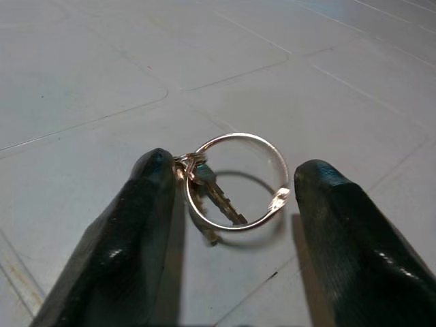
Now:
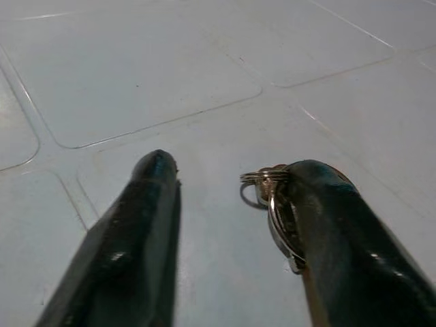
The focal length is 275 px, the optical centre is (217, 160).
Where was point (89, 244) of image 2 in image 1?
on the gripper
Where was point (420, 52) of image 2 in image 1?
[311, 55]
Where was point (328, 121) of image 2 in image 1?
[227, 116]
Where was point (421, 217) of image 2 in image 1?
hidden
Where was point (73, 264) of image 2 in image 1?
on the gripper
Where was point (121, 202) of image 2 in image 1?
on the gripper
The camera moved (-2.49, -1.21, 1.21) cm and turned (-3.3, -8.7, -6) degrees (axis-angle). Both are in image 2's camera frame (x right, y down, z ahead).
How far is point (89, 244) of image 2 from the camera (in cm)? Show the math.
Same point in image 1: it moves with the camera, so can't triangulate
Depth ~ 6.4 cm
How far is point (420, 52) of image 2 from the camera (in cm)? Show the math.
Same point in image 1: (311, 55)
Lens distortion: small
With the camera's turn undone = (311, 55) rotated by (3.3, 8.7, 6) degrees = (376, 42)
Shift in x = 376 - 420 = -44 px
Pixels from centre = 376 - 217 = 159 px
Depth = (focal length * move right - pixels from centre * move ahead) / shift = (275 * (-2.49) - 159 * 1.21) / (-44) = (-684.75 - 192.39) / (-44) = -877.14 / (-44) = 19.9 cm
